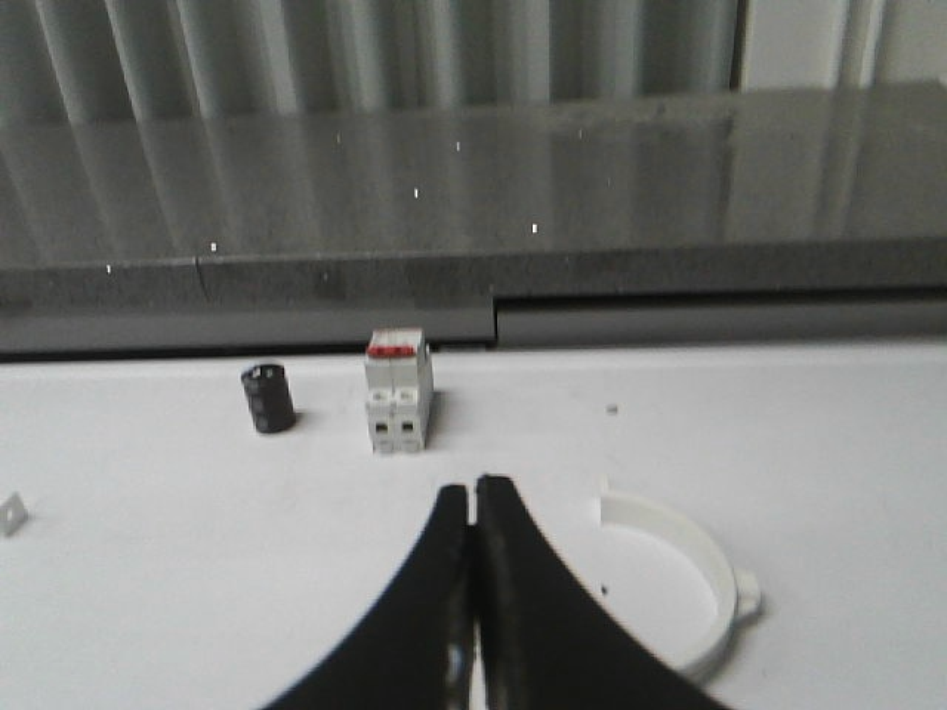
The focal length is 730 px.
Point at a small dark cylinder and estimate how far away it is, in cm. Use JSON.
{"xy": [264, 380], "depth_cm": 50.2}
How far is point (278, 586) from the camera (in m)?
0.40
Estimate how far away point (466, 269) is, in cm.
55.6
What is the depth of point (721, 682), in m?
0.33
